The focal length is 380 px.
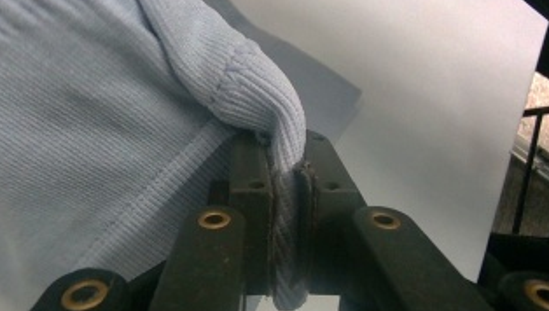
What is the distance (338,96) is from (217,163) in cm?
12.0

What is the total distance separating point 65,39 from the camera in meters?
0.132

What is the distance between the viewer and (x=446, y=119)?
0.249 metres

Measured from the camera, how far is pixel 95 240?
123 millimetres

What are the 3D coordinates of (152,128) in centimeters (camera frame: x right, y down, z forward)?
(-4.3, -1.0, 13.2)

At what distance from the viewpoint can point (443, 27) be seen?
0.294 m

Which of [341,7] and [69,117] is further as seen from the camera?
[341,7]

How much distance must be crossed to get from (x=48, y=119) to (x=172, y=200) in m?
0.057

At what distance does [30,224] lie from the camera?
0.413 feet

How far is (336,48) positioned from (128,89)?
15.6 cm

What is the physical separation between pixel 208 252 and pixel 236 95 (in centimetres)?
5.4

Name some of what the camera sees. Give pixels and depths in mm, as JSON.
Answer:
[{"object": "garment", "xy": [256, 77], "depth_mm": 104}]

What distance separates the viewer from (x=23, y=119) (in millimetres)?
131

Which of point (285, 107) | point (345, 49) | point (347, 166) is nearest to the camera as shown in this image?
point (285, 107)

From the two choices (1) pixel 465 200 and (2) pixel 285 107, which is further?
(1) pixel 465 200

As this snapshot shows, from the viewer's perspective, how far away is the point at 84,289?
0.193 ft

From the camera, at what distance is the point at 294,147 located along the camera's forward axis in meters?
0.098

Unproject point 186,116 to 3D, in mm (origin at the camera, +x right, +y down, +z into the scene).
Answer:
(-31, -14, 132)
